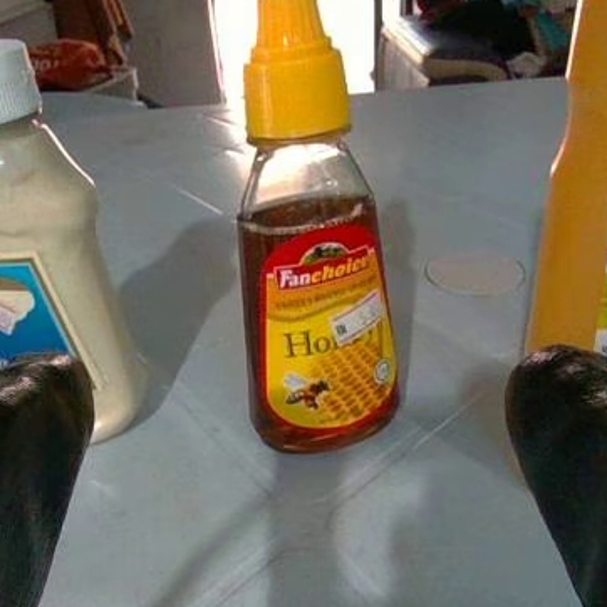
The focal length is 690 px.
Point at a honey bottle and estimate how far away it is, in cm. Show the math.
Location: (316, 284)
Edges: (242, 203), (370, 194)
Size in the image = √((370 - 242)² + (203 - 194)²) = 128 px
True size ≈ 4.1 cm
Depth = focal length × true size / size in the image = 690 × 4.1 / 128 = 22.1 cm
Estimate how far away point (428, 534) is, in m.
0.216
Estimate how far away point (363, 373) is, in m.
0.236
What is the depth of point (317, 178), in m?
0.207
